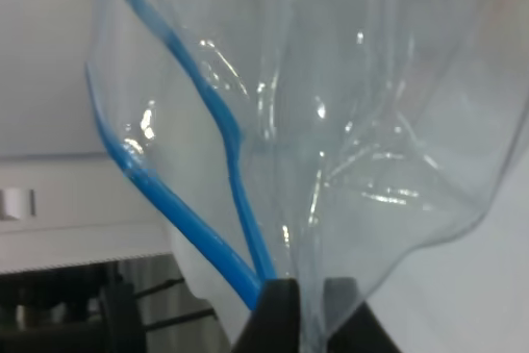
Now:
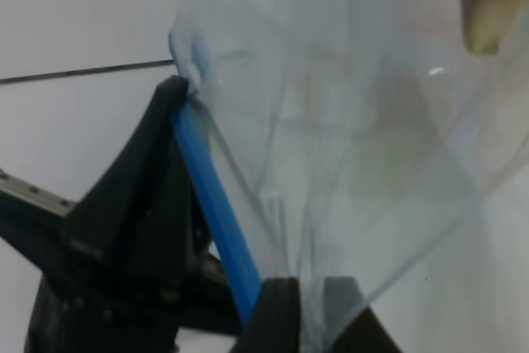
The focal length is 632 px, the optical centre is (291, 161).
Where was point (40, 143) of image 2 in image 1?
out of view
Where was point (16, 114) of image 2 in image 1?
out of view
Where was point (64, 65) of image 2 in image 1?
out of view
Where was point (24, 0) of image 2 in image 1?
out of view
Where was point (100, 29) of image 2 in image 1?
out of view
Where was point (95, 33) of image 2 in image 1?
out of view
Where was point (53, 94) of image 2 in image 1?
out of view
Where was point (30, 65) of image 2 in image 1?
out of view
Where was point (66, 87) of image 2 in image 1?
out of view
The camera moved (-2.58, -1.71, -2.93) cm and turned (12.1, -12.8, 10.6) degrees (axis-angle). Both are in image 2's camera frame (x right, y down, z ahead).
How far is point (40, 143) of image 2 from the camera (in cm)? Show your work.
In image 1: out of view, so can't triangulate
Estimated depth ~ 66.9 cm
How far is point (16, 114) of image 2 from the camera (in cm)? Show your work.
In image 1: out of view, so can't triangulate
Estimated depth ~ 66.5 cm
